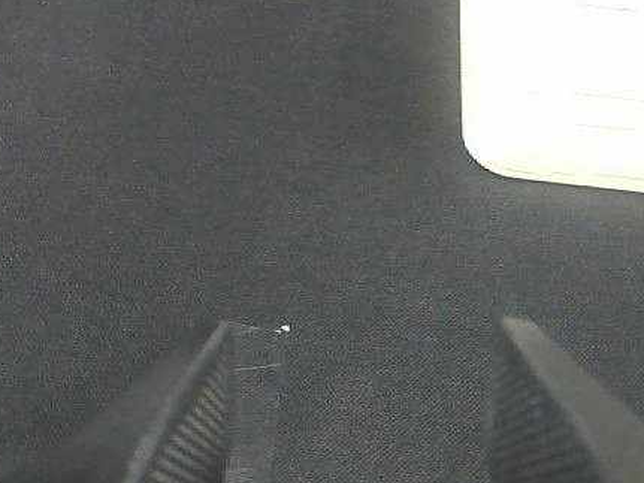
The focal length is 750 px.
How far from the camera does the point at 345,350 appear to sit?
38.5 centimetres

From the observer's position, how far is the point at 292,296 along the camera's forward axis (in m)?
0.399

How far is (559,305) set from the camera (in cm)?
40.5

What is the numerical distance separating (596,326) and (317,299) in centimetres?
15.0

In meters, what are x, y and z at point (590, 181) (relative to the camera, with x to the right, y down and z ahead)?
(0.163, -0.036, 0.444)

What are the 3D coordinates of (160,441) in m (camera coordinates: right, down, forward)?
(-0.018, 0.022, 0.087)

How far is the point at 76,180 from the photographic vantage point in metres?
0.433

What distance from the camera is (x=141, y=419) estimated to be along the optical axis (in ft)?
0.295

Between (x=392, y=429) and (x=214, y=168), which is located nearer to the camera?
(x=392, y=429)

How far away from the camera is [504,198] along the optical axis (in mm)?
444

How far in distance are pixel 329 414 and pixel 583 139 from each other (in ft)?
0.676

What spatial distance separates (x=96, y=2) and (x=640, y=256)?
393 mm

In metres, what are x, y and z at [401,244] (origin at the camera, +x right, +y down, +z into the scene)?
(0.045, 0.002, 0.421)

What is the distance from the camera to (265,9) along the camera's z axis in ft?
1.725

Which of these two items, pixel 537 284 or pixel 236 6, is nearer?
pixel 537 284

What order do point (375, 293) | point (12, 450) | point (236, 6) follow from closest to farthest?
point (12, 450), point (375, 293), point (236, 6)

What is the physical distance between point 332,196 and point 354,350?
0.098 meters

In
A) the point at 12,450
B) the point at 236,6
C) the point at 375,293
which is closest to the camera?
the point at 12,450

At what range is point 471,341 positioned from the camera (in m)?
0.391

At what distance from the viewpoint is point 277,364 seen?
37.9 cm

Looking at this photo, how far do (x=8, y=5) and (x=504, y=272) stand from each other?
0.374 meters

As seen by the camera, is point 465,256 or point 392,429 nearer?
point 392,429

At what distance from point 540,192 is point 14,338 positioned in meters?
0.299
